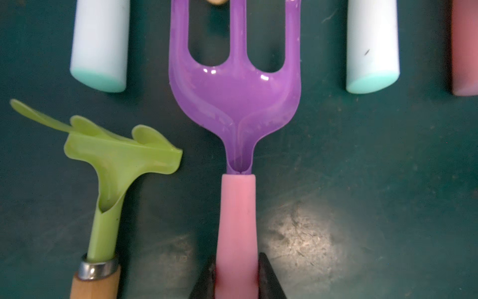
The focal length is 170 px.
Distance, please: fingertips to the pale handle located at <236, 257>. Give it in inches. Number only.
0.9
